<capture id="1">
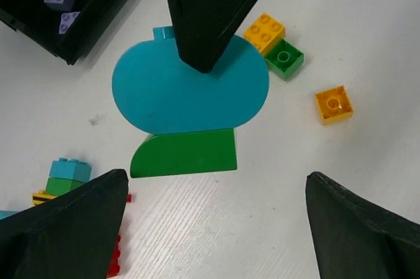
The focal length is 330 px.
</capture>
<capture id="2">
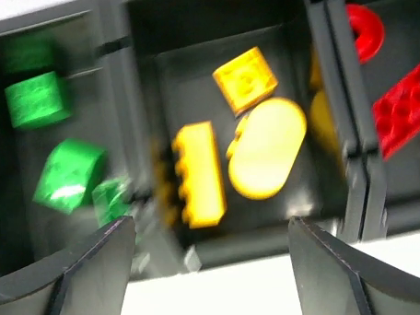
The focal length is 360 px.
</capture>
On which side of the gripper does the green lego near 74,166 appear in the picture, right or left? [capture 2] left
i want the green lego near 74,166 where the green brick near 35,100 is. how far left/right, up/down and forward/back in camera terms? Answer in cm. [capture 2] 3.3 cm left, 4.9 cm up, 0.7 cm forward
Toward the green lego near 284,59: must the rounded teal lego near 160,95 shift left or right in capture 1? right
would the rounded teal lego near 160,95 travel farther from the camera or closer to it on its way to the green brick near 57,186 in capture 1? farther
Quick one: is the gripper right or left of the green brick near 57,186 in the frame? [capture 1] right
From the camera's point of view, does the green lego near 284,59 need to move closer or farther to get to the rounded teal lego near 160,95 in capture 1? closer
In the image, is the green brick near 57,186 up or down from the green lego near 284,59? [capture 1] down
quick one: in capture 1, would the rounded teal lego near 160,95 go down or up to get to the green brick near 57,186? down
